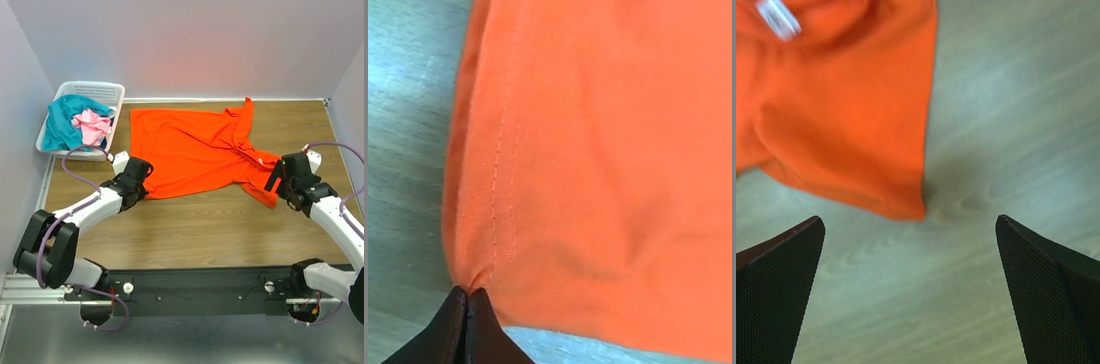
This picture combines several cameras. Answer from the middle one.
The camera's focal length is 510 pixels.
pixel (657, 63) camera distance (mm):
181
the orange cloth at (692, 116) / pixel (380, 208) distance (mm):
113
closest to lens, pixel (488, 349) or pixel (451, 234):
pixel (488, 349)
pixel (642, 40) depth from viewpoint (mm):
179
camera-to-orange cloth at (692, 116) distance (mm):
186
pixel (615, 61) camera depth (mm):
177
